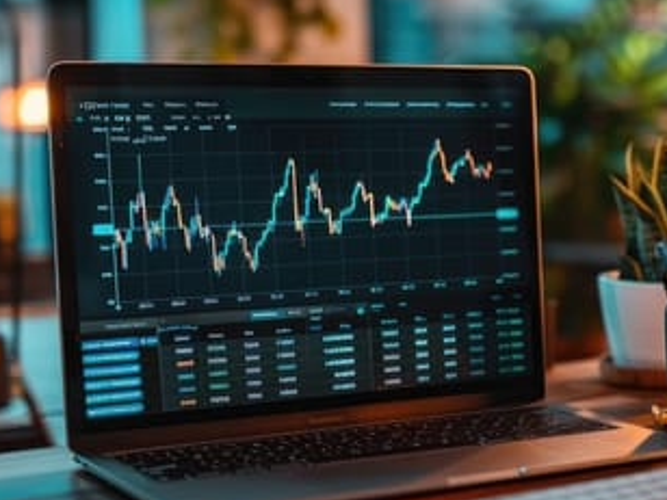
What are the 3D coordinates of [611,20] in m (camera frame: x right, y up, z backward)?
(0.92, 0.76, -4.62)

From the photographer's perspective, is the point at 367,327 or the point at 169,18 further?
the point at 169,18

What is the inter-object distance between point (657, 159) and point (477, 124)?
26cm

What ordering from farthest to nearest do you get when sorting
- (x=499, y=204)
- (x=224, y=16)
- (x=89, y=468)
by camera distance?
(x=224, y=16) > (x=499, y=204) > (x=89, y=468)

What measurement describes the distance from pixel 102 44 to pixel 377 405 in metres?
3.16

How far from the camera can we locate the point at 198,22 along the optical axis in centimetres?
407

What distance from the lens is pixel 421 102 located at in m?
1.29

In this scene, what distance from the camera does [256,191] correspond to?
1226 millimetres

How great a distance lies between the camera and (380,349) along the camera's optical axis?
1.25 m

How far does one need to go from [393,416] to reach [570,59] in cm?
333

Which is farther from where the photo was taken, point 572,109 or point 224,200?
point 572,109

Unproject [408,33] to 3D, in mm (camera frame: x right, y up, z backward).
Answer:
(258, 744, -4820)

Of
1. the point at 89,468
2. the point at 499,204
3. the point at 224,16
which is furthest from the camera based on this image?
the point at 224,16

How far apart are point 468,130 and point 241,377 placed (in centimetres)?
32

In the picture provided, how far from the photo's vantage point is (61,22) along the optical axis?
419cm

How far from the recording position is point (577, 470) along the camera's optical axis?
106cm

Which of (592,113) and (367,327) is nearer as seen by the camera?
(367,327)

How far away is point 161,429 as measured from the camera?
1.16 m

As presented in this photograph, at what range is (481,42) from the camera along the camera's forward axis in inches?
197

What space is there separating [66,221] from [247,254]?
159 mm

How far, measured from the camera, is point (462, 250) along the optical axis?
1291mm

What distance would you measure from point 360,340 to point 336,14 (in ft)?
10.4

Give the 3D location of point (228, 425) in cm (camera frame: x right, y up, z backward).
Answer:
(-9, -15, -118)
